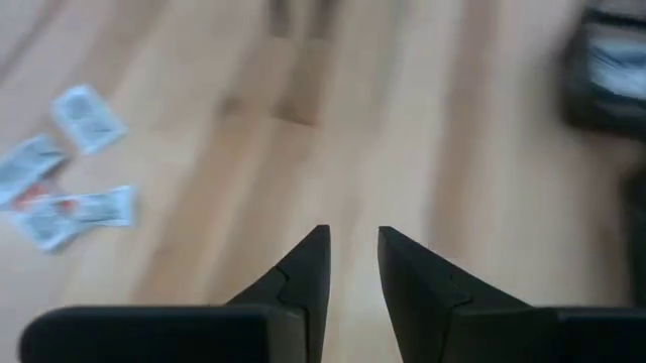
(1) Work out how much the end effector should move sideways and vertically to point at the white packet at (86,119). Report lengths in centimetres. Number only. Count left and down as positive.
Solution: 19.7, -1.2
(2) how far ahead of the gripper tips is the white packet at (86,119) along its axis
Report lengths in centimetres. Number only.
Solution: 16.1
